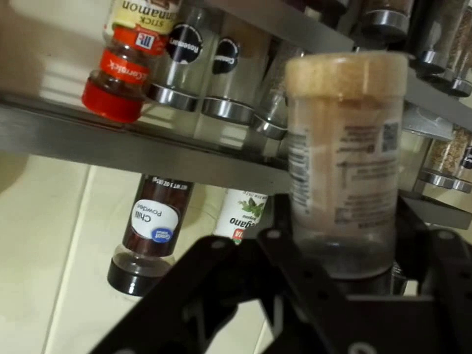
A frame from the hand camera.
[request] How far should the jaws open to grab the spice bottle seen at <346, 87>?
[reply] Roughly 39mm.
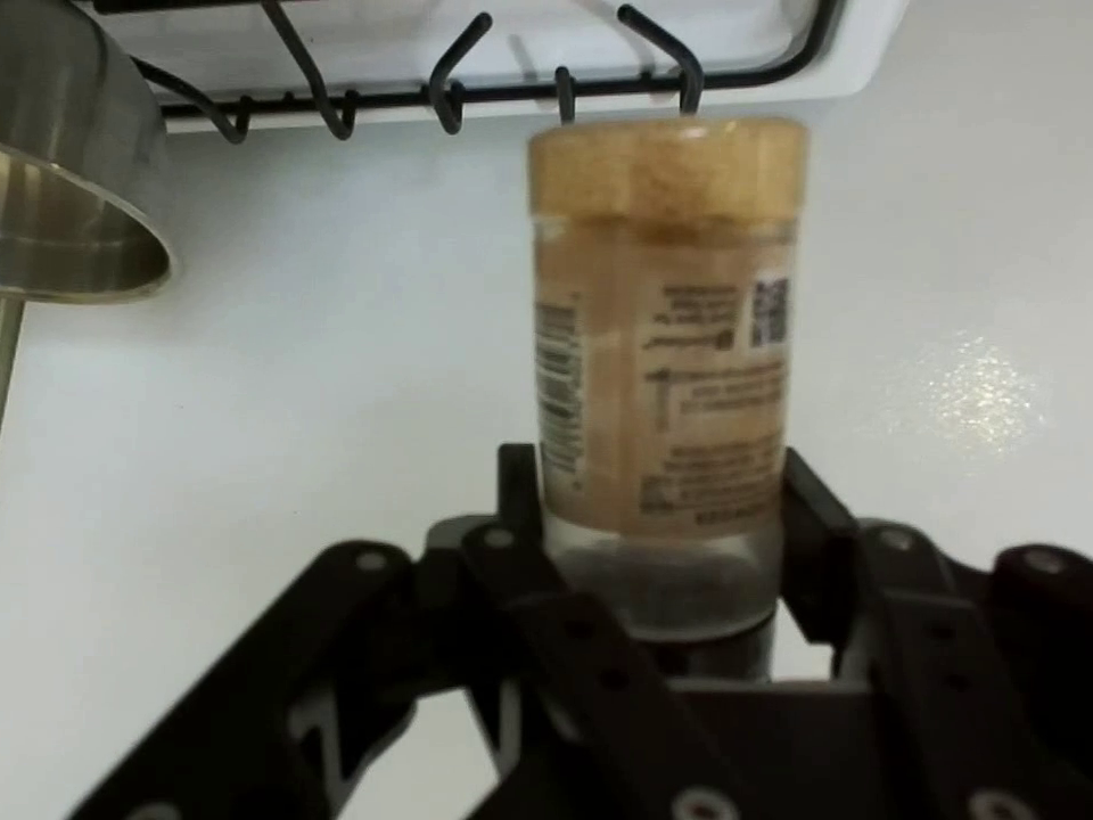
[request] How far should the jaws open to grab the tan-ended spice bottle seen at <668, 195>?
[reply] Roughly 39mm.
